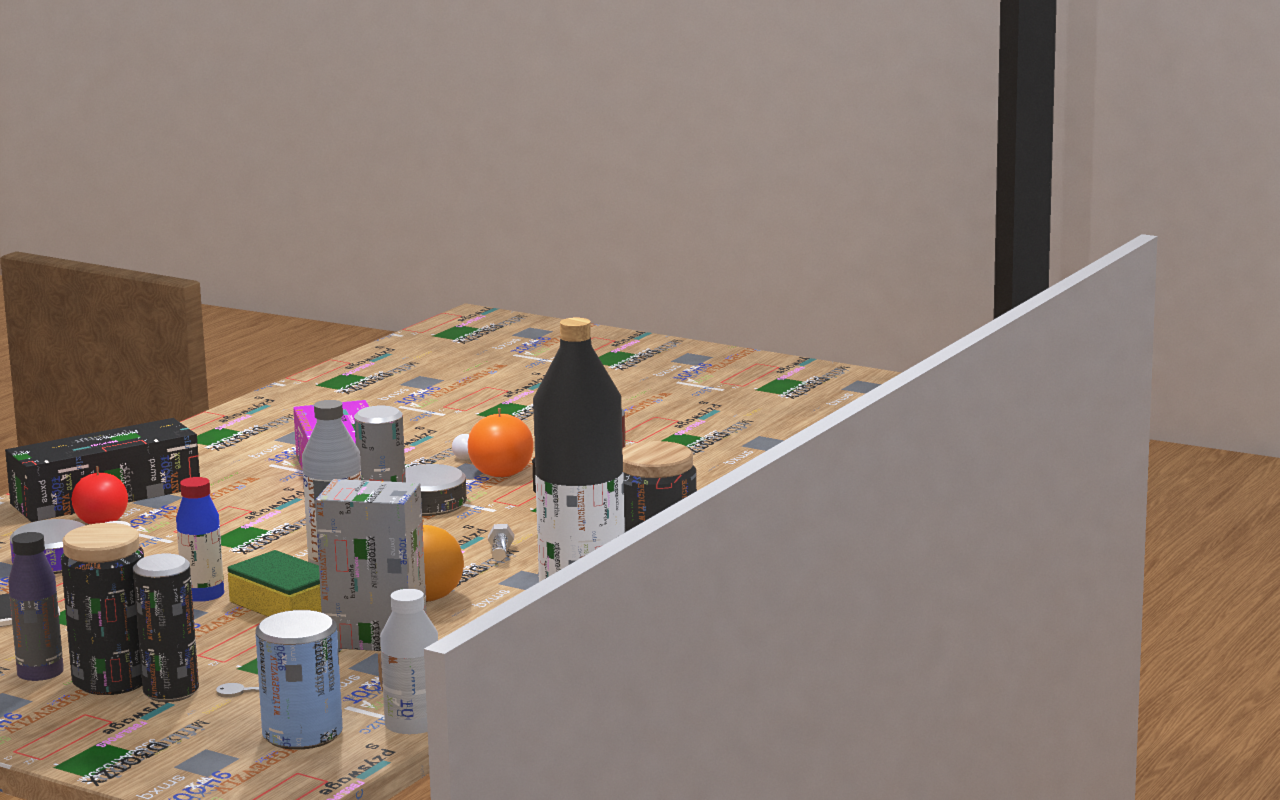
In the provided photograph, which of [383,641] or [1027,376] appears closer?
[383,641]

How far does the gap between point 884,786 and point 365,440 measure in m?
0.674

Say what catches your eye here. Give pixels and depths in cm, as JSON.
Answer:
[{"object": "sponge", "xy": [275, 584], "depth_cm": 278.3}, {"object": "can", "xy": [299, 679], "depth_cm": 247.5}]

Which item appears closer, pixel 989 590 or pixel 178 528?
pixel 178 528

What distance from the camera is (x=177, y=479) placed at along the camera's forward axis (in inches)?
124.66

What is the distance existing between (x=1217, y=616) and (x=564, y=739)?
8.876 feet

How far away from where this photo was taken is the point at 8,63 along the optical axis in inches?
273.20

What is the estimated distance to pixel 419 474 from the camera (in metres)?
3.110

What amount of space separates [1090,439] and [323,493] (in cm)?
100.7

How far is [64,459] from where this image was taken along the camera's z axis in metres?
3.087

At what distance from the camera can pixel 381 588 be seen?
2693 mm

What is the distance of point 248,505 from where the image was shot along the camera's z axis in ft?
10.255

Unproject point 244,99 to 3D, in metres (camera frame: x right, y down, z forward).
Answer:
(-0.953, -0.724, 6.611)

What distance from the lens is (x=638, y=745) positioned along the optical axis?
2429mm

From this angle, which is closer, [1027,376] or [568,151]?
[1027,376]

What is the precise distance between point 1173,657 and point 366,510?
2.307m

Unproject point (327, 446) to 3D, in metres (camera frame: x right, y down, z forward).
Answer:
(-0.327, 0.049, 2.873)

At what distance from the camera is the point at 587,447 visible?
2.694 meters
